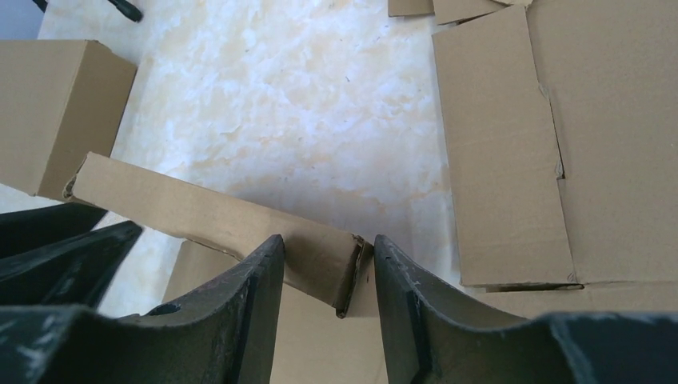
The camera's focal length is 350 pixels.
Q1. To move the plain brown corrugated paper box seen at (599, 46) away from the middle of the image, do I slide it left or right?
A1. Right.

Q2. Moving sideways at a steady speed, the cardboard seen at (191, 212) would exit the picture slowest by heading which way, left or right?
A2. Right.

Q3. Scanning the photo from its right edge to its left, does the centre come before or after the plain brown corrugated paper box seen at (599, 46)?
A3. After.

